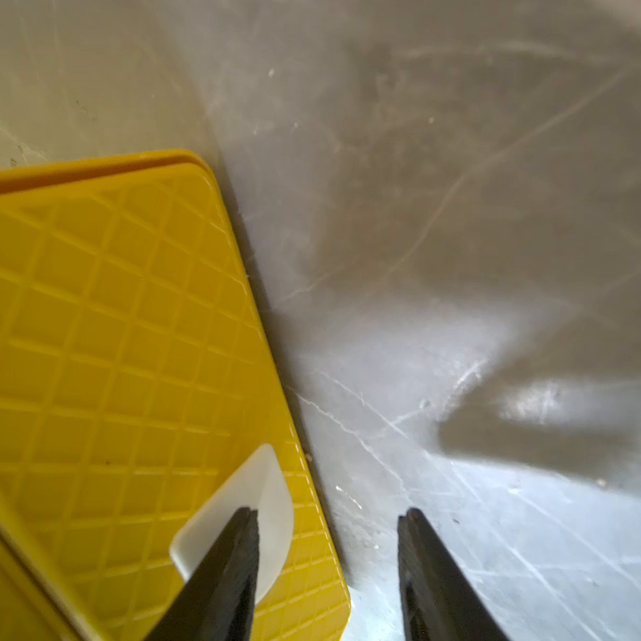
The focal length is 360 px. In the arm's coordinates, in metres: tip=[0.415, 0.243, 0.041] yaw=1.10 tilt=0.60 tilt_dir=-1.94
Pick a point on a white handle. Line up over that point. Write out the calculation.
White handle: at (270, 477)
Going straight down, the gripper lands at: (373, 448)
Offset right in the picture ≈ -0.021 m
Offset up in the picture ≈ -0.001 m
Picture right, in the arm's axes = (cos(yaw), sin(yaw)) = (cos(1.10), sin(1.10)) = (0.454, 0.891)
Picture up, in the arm's axes = (-sin(yaw), cos(yaw)) = (-0.891, 0.454)
Move = offset right * picture right + offset up * picture up = -0.021 * (0.454, 0.891) + (-0.001) * (-0.891, 0.454) = (-0.009, -0.019) m
New position = tip + move = (0.415, 0.243) + (-0.009, -0.019) = (0.406, 0.224) m
Distance to move = sqrt((-0.009)^2 + (-0.019)^2) = 0.021 m
Already lined up (within 0.02 m)? 0.021 >= 0.02, so no
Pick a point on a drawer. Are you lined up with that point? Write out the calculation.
Drawer: at (76, 333)
Going straight down, the gripper lands at: (373, 448)
Offset right in the picture ≈ -0.045 m
Offset up in the picture ≈ 0.052 m
Picture right, in the arm's axes = (cos(yaw), sin(yaw)) = (cos(1.10), sin(1.10)) = (0.454, 0.891)
Picture up, in the arm's axes = (-sin(yaw), cos(yaw)) = (-0.891, 0.454)
Move = offset right * picture right + offset up * picture up = -0.045 * (0.454, 0.891) + 0.052 * (-0.891, 0.454) = (-0.067, -0.016) m
New position = tip + move = (0.415, 0.243) + (-0.067, -0.016) = (0.348, 0.227) m
Distance to move = sqrt((-0.067)^2 + (-0.016)^2) = 0.069 m
Lined up (within 0.02 m)? 0.069 >= 0.02, so no
